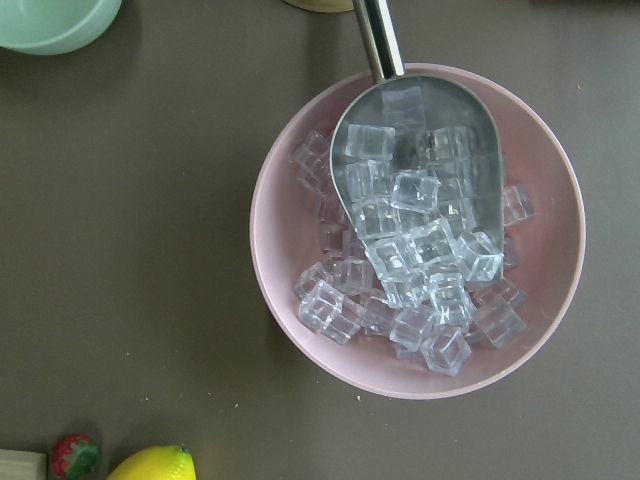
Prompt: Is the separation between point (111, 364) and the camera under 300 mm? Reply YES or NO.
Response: NO

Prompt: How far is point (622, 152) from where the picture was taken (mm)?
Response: 370 mm

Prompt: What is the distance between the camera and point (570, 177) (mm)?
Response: 274 mm

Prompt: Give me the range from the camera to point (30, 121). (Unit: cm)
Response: 38.2 cm

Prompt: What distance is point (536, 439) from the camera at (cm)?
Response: 36.9 cm

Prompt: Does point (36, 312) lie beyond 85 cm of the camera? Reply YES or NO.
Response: NO

